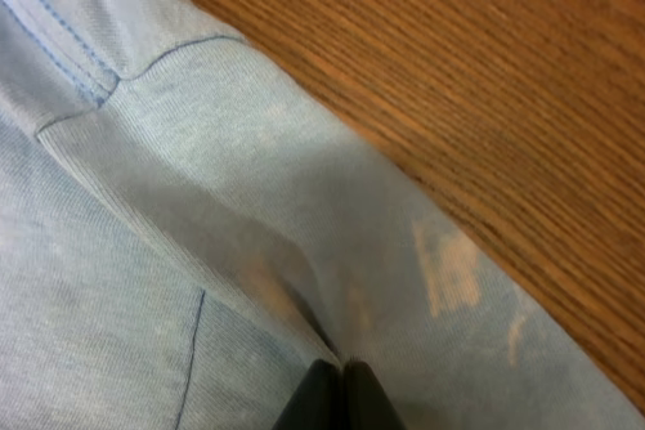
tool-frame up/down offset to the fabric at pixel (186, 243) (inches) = 1.0 up
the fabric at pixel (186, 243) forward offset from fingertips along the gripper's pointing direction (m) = 0.018
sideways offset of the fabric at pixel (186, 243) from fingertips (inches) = 1.4 to the left
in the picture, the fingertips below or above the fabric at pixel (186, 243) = below
